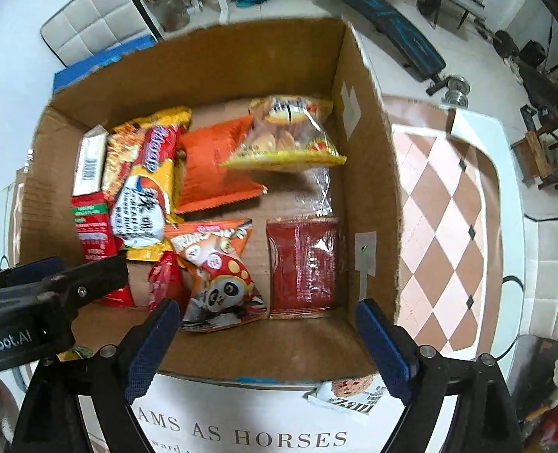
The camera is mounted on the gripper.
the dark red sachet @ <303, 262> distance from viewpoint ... 23.5cm.
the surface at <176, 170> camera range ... 23.6cm.
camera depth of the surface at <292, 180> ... 25.2cm.
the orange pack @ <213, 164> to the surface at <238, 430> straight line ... 32.9cm.
